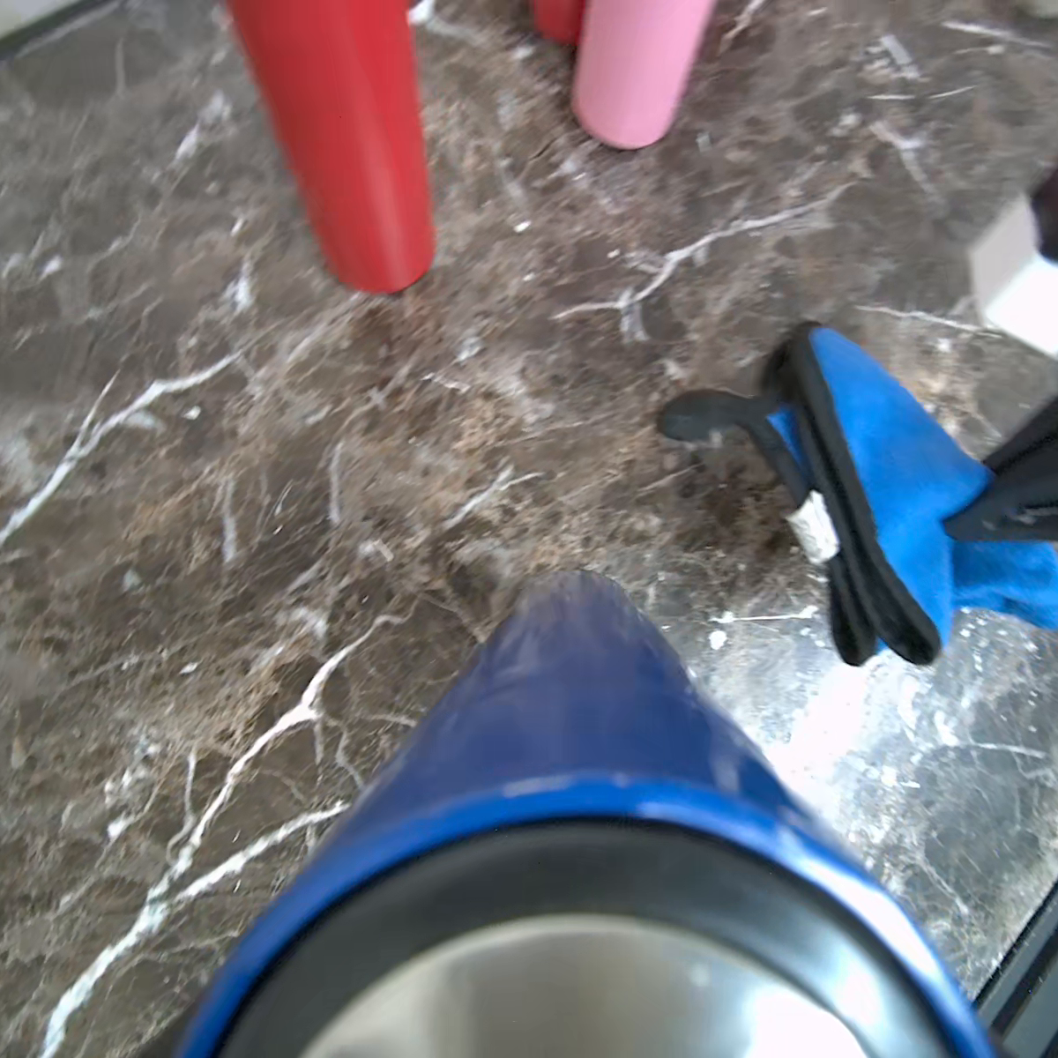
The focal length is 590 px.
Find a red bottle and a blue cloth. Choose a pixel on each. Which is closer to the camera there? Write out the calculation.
Red bottle: at (328, 53), depth ≈ 20.6 cm
Blue cloth: at (922, 479), depth ≈ 22.7 cm
Depths: 20.6 < 22.7
Answer: red bottle
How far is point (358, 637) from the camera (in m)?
0.300
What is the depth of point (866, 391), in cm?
23.2
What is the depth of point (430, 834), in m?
0.054
